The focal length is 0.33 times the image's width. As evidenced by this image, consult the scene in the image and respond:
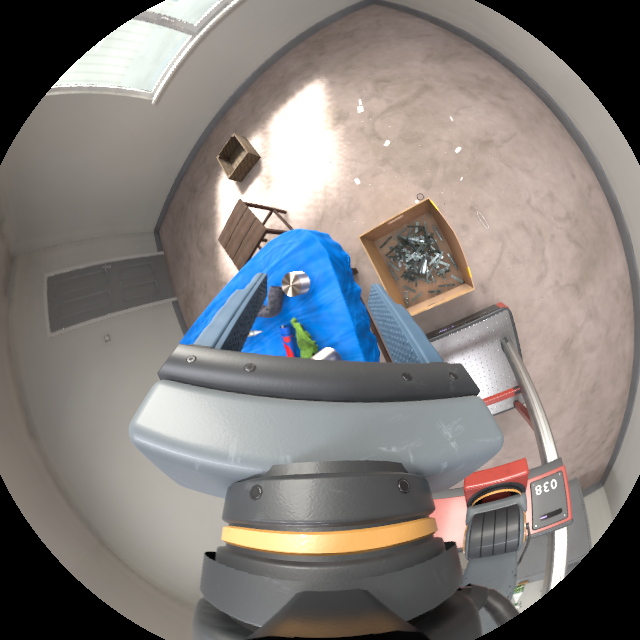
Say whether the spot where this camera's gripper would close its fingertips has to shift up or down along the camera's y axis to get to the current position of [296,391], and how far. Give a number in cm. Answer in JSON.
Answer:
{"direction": "down", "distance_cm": 5.3}

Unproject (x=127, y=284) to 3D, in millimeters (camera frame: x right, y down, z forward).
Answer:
(-2656, -490, 2084)

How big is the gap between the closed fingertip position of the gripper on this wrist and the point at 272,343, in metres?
0.558

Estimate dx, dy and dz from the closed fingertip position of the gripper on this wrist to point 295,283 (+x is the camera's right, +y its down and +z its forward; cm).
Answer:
(-6.4, -6.7, 35.6)

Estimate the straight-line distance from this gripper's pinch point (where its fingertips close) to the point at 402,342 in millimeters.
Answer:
105

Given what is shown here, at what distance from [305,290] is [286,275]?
0.219 feet

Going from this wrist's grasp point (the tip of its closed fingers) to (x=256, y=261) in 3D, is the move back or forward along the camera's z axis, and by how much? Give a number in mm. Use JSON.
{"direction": "forward", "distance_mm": 467}

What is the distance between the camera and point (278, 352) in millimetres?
724

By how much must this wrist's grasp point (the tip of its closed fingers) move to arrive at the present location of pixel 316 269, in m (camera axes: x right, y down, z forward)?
(-0.009, -0.107, 0.363)

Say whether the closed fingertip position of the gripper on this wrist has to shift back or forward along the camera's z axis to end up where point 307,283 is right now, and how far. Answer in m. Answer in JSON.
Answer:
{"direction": "forward", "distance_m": 0.373}

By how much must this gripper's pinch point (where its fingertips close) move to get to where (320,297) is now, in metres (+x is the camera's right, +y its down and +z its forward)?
(0.002, -0.032, 0.379)

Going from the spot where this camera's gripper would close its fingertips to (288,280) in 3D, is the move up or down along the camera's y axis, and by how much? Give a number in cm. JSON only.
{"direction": "up", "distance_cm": 7.7}

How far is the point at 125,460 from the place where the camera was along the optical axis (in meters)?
1.305

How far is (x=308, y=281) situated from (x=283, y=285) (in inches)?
2.77

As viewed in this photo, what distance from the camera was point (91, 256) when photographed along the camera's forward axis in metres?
1.650

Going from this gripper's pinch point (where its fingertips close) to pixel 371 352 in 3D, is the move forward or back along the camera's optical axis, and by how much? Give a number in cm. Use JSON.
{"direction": "forward", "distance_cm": 40.3}

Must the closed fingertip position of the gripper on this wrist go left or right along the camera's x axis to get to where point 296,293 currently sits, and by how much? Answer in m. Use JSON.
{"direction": "left", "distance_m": 0.062}

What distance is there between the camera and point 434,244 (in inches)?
39.18

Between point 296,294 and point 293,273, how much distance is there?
57 millimetres

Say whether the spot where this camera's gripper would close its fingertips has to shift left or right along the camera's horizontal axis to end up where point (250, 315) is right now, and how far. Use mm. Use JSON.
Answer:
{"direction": "left", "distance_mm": 49}
